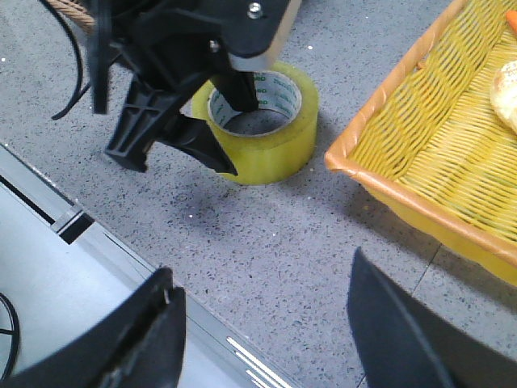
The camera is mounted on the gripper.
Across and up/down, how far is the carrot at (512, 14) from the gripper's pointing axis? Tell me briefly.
The gripper should go 261 millimetres right and 91 millimetres up.

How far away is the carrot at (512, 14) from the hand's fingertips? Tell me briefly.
It measures 450 millimetres.

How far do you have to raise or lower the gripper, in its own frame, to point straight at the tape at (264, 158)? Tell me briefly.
Shift 22 millimetres down.

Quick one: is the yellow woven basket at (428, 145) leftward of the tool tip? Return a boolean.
False

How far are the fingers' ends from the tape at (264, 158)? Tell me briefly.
That's about 212 millimetres.

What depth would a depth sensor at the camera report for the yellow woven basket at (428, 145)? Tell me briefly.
343 millimetres from the camera.

